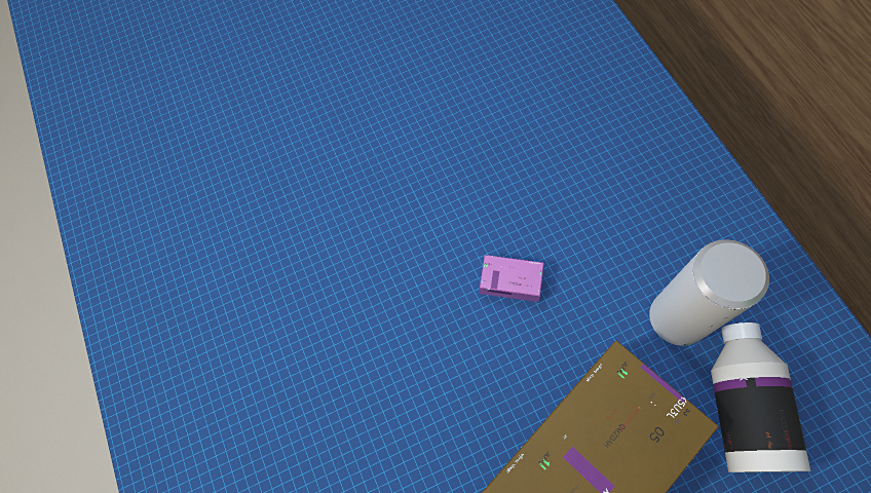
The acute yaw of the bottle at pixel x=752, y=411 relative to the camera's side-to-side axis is 90 degrees.
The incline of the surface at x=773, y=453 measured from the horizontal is 11 degrees.
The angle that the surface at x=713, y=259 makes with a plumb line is 90 degrees.
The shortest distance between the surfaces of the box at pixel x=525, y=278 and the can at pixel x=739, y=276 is 0.10 metres.
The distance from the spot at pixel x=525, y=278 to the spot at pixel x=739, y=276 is 0.19 metres.
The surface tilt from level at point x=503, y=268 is 0 degrees.
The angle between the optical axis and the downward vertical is 22 degrees.
